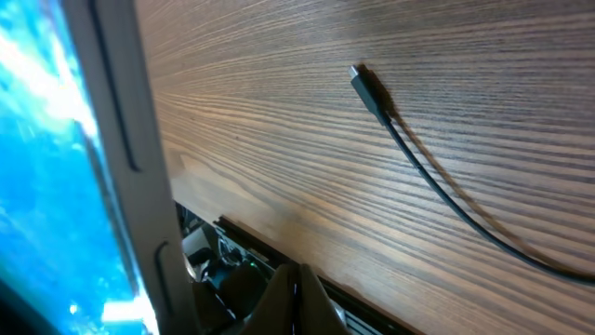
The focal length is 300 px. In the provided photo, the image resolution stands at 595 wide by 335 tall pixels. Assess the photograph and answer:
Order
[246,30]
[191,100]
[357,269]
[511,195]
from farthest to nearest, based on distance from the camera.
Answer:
[191,100], [357,269], [246,30], [511,195]

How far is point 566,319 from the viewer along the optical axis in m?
0.166

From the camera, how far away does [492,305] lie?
19.8 cm

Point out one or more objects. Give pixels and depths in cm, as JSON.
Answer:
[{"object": "charger", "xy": [367, 88], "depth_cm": 17.6}]

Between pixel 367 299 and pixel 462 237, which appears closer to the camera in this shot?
pixel 462 237

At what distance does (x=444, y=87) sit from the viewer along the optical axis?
0.150 meters

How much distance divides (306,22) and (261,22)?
4.5cm

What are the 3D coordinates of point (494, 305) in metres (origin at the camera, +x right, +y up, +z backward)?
(0.132, -0.092, -0.198)

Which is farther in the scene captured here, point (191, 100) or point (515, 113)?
point (191, 100)

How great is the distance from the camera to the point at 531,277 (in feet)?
0.552

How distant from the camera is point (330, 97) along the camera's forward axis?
8.20 inches

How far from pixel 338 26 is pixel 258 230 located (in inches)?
12.91

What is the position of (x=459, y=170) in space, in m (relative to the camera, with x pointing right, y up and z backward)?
(0.092, -0.002, -0.167)

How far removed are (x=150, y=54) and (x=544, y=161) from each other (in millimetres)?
430

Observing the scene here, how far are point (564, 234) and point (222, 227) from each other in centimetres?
45.3

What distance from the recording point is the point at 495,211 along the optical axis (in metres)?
0.164

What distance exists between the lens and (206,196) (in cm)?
54.4

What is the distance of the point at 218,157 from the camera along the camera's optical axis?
16.13 inches
